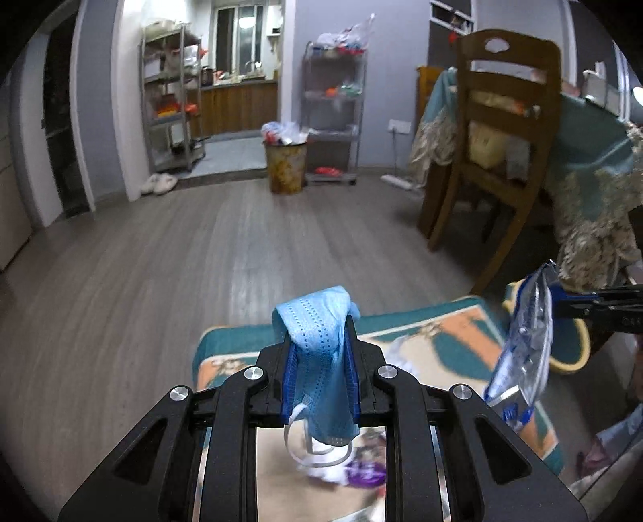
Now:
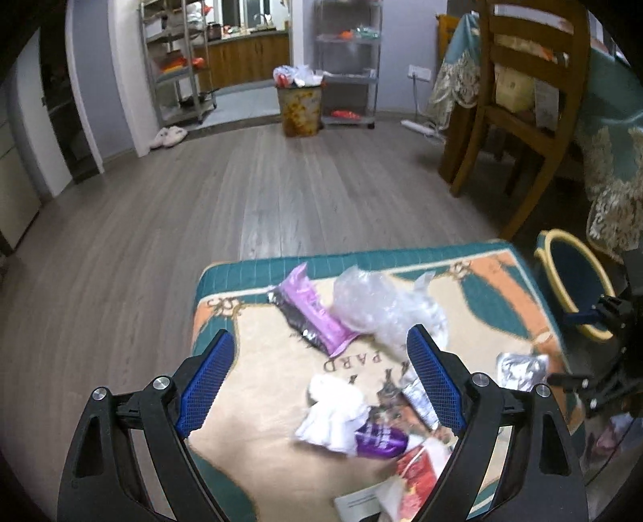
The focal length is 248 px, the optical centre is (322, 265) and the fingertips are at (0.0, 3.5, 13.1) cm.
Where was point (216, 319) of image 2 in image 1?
[221, 378]
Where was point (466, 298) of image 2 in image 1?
[437, 354]
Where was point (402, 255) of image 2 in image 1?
[379, 320]
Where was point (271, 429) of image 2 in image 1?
[274, 467]
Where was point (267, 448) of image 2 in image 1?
[271, 482]
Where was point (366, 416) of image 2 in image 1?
[353, 455]
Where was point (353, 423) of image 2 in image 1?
[342, 459]
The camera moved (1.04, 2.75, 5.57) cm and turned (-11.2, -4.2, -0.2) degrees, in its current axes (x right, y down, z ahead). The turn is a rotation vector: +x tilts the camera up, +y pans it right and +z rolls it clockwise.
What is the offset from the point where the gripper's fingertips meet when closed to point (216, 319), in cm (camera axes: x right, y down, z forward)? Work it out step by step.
In image 1: (221, 378)
Lens distortion: too large to triangulate
Estimated depth ≈ 27.3 cm
Right of the camera ≈ -12.7 cm
Down from the camera ≈ 6.5 cm
From the fingertips = (right, down, depth) − fingertips = (-12.7, 6.5, 27.3) − (0.0, 3.5, 13.1) = (-12.7, 3.0, 14.2) cm
Would closing now pinch that exact spot? no
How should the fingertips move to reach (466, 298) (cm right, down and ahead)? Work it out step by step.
In image 1: (437, 354)
Lens distortion: too large to triangulate
Estimated depth ≈ 29.3 cm
Right of the camera ≈ 19.5 cm
Down from the camera ≈ 4.5 cm
From the fingertips = (right, down, depth) − fingertips = (19.5, 4.5, 29.3) − (0.0, 3.5, 13.1) = (19.5, 1.0, 16.2) cm
Would closing now pinch that exact spot? no
